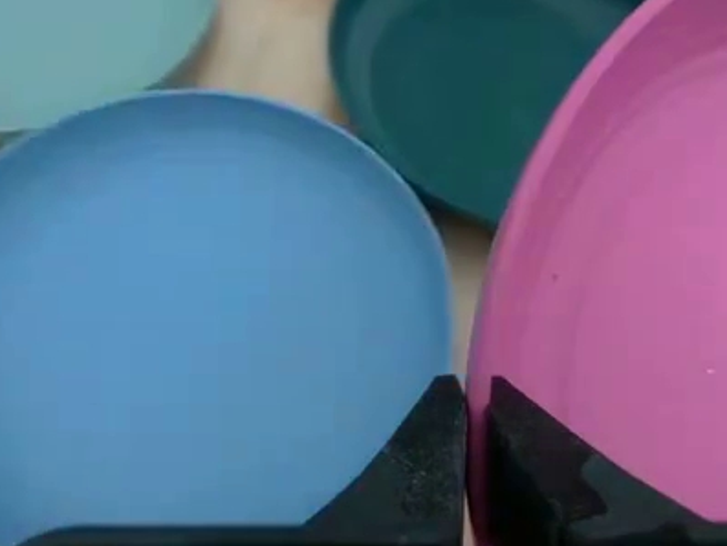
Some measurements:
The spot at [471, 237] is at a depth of 28.5 cm.
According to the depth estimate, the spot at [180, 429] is 23.9 cm from the camera.
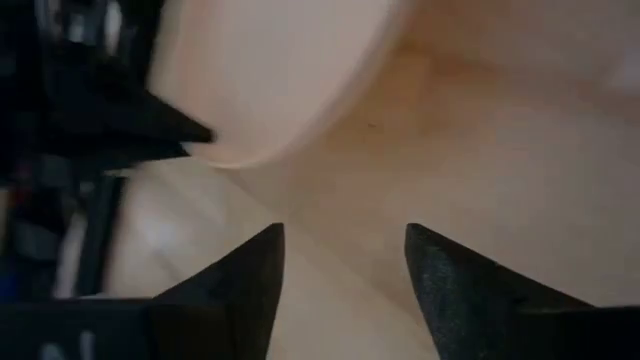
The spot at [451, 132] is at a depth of 17.1 cm.
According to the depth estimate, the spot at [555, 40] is 14.7 cm from the camera.
